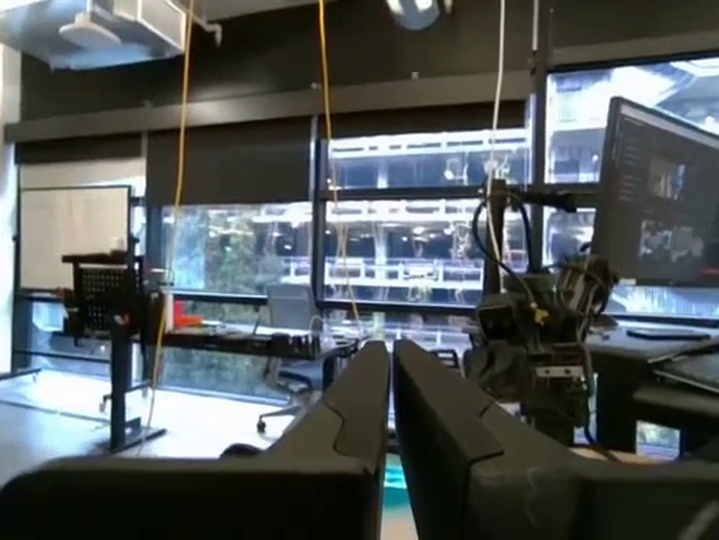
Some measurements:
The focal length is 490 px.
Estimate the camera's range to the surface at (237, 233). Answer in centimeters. 338.7
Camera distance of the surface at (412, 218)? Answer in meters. 3.127
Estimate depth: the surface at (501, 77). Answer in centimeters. 282.6
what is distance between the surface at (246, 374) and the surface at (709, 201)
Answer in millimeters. 2895
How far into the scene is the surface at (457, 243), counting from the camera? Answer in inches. 120.6
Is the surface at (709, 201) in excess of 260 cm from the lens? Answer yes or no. no
